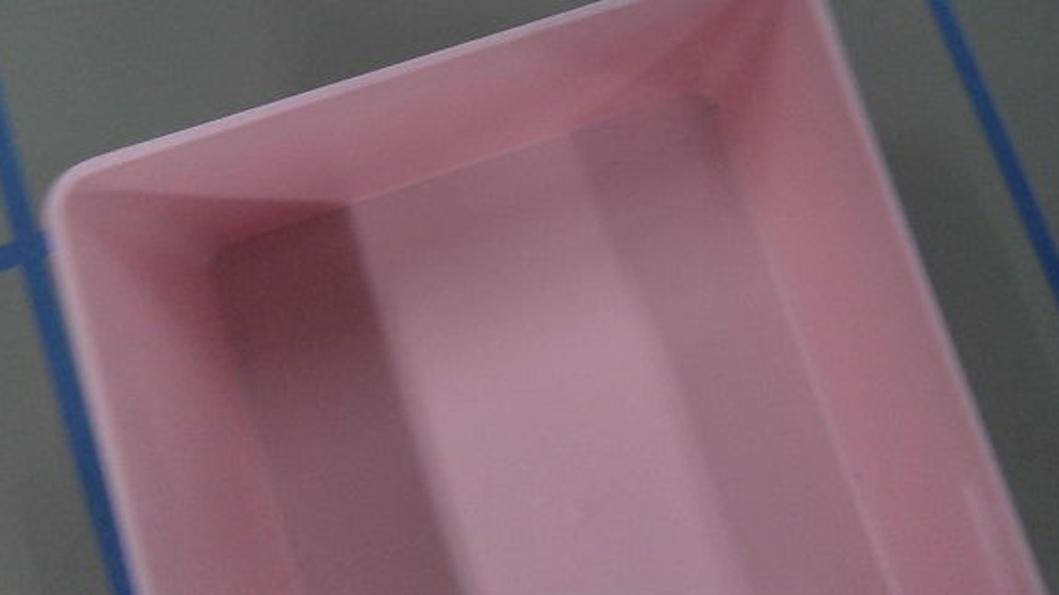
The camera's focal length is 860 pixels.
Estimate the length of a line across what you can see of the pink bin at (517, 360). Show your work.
Real size ≈ 25.0 cm
Edge pixels: (130, 563), (936, 314)
Size in pixels = √((936 - 130)² + (563 - 314)²) = 844 px
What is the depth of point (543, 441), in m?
0.349
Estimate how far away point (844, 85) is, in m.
0.275
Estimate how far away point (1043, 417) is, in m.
0.366
